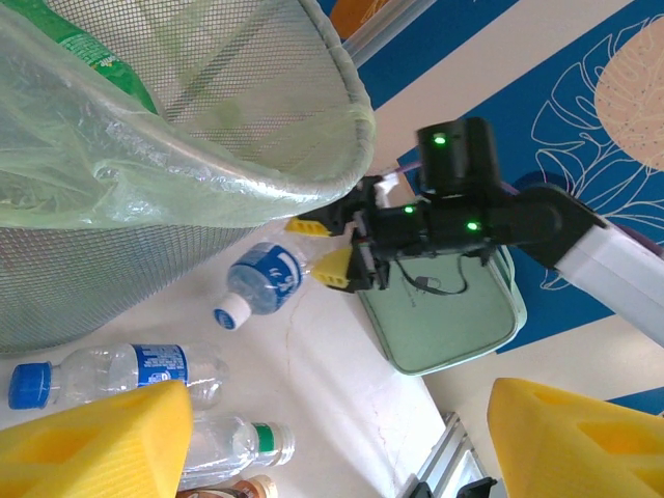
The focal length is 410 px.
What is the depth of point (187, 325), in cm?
42.8
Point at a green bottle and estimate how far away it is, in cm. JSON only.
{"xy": [70, 36], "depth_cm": 25.3}
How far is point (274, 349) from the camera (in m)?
0.51
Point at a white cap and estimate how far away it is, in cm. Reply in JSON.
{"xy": [233, 311], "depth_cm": 36.8}
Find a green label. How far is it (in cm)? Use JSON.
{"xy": [266, 436], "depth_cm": 38.1}
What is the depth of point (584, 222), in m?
0.33
